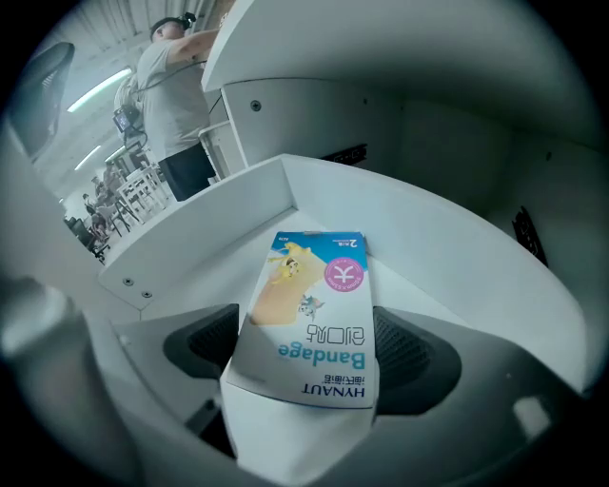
1. Tell me how far into the scene the surface at (351, 336) sits, measured from the camera.
approximately 7.2 cm
2. distance from camera to the surface at (202, 247)?
approximately 16.0 cm
3. Report the point-to-point distance between the surface at (262, 163) and the surface at (202, 247).
approximately 13.1 cm
